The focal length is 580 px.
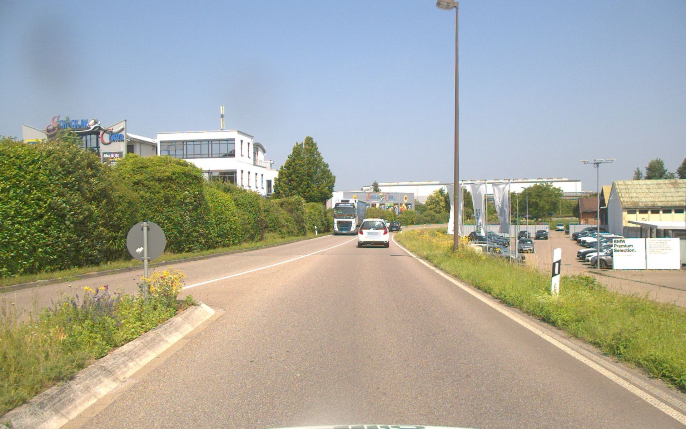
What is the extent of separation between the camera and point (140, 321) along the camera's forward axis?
6967 mm

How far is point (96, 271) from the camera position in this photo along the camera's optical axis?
1690 cm

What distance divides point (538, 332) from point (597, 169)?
37075mm

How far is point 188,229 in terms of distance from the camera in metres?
24.3

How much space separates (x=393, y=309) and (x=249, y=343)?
327 cm

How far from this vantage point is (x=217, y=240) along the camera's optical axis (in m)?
28.8

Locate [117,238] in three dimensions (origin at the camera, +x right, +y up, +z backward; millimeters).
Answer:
(-7741, -888, -19322)

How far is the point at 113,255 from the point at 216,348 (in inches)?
559

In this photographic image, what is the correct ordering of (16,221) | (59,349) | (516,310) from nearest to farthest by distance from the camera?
1. (59,349)
2. (516,310)
3. (16,221)

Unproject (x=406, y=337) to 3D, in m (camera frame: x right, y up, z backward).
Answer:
(0.74, -1.54, -7.38)

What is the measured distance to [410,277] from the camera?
1495 centimetres

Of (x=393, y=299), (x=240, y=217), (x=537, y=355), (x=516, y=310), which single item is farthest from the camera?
(x=240, y=217)

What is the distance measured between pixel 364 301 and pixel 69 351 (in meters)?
5.52

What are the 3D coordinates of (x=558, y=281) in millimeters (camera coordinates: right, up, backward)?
(4473, -1436, -12261)

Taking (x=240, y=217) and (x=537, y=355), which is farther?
(x=240, y=217)

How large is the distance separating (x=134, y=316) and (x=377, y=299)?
4876 mm

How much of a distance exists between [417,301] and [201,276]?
748 centimetres

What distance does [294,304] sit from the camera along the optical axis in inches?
391

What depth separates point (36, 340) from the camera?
5.73m

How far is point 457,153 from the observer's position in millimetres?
18777

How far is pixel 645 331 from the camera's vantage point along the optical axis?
623 centimetres

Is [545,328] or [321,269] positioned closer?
[545,328]

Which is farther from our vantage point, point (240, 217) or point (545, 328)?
point (240, 217)
